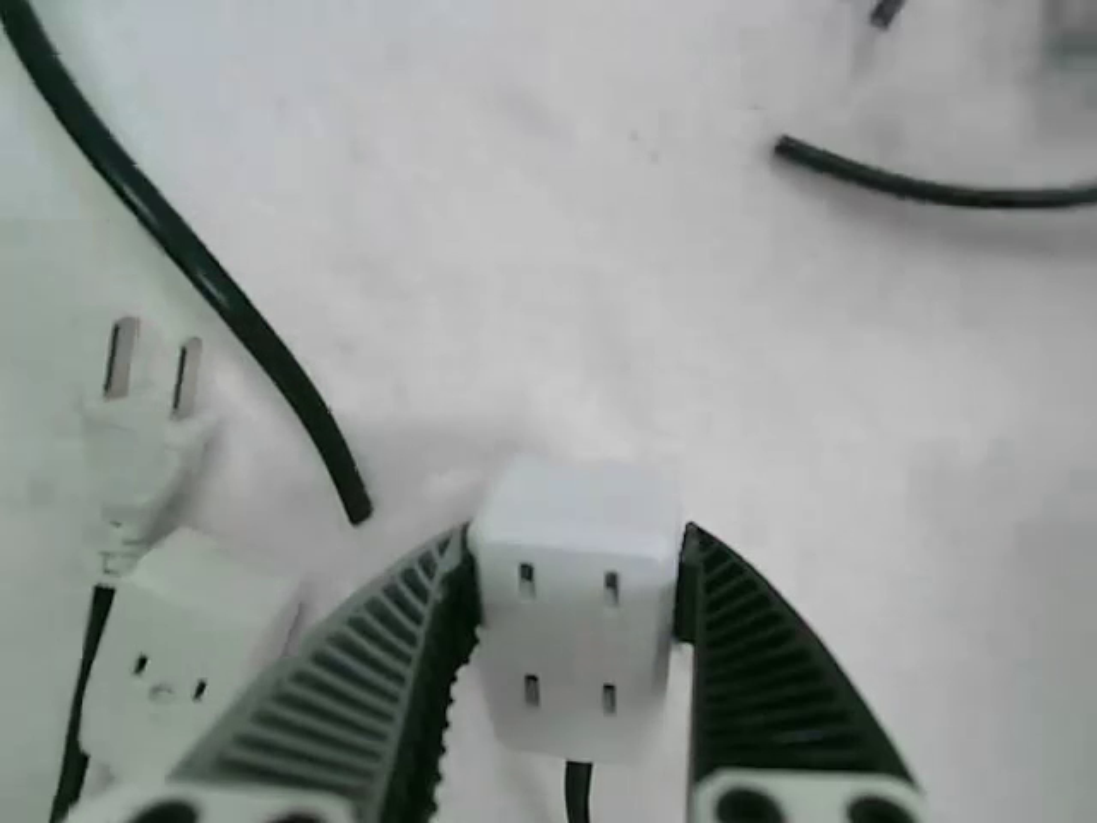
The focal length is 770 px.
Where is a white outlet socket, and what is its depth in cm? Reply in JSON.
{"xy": [575, 643], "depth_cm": 12.0}
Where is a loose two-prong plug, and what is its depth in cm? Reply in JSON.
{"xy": [143, 414], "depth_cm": 15.9}
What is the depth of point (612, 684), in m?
0.13
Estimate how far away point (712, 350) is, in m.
0.15
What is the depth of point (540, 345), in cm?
14.9
